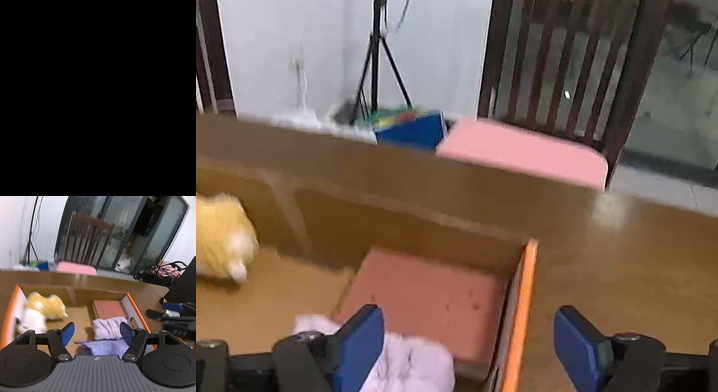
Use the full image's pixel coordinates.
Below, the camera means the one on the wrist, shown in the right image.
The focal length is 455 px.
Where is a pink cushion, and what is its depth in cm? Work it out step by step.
Pixel: (524, 152)
Endpoints: (449, 134), (608, 169)
Size in pixels = √((608 − 449)² + (169 − 134)²) = 163 px
Real size ≈ 37.1 cm
Depth = focal length × real size ÷ size in pixels = 455 × 37.1 ÷ 163 = 103.6 cm
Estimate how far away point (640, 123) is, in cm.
192.3
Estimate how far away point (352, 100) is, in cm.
191.7
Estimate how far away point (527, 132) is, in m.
1.074
